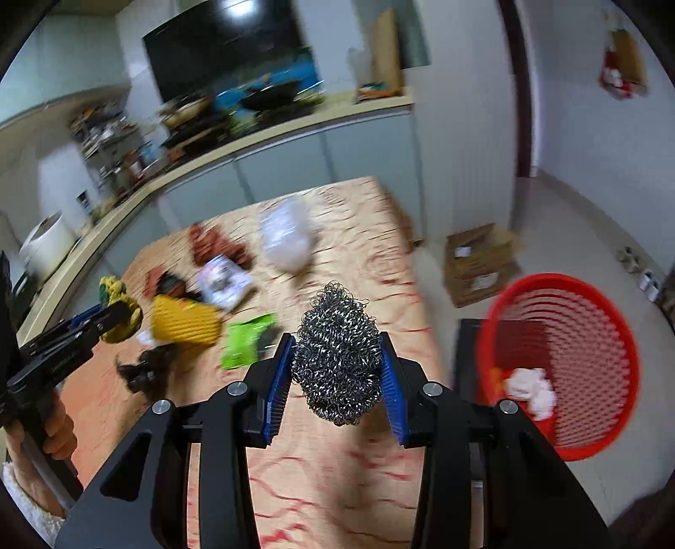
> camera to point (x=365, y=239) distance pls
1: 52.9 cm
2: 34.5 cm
2
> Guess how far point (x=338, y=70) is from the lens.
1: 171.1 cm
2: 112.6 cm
2
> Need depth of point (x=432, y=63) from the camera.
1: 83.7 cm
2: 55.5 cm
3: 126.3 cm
2
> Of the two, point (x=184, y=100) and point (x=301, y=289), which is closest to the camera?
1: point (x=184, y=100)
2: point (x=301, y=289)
2
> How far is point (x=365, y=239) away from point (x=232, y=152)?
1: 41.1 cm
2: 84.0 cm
2
